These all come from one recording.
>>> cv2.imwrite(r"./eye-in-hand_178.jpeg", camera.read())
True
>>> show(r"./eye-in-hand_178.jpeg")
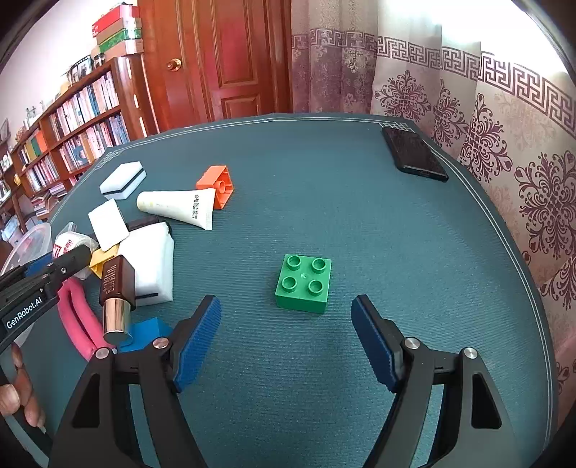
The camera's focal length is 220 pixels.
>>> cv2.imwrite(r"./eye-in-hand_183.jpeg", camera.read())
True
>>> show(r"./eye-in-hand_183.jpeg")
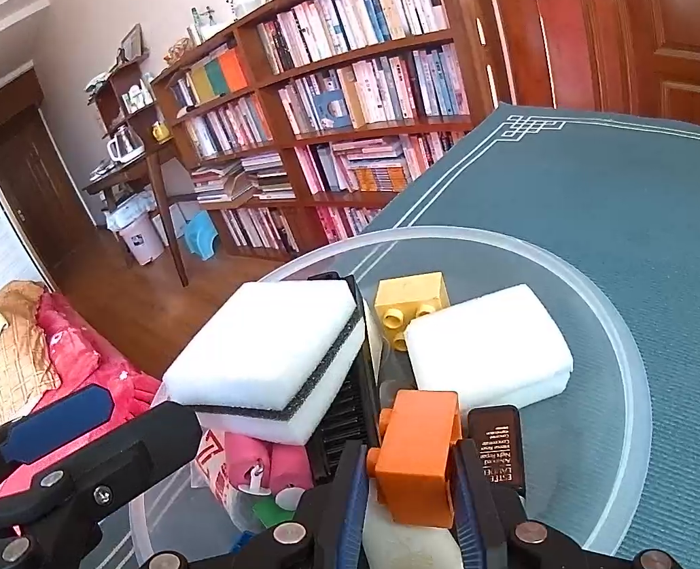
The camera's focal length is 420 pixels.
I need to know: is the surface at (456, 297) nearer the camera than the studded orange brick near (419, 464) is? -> No
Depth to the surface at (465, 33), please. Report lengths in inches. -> 33.3 inches
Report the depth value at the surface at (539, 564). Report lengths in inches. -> 2.3 inches
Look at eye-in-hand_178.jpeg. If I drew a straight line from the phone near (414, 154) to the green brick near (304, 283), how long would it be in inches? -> 10.4 inches
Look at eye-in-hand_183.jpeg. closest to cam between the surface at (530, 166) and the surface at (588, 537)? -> The surface at (588, 537)
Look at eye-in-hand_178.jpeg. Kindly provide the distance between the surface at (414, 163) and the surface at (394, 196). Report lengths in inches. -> 3.2 inches
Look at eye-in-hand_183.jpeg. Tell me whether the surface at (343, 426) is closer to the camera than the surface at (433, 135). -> Yes
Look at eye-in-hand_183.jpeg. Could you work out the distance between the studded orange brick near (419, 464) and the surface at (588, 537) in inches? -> 2.0 inches
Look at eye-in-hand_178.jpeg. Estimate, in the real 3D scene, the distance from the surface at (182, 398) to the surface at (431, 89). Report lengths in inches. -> 23.6 inches
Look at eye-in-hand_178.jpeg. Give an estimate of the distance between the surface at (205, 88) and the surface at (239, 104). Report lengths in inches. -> 7.7 inches
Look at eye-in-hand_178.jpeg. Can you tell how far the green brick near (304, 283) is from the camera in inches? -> 5.2 inches
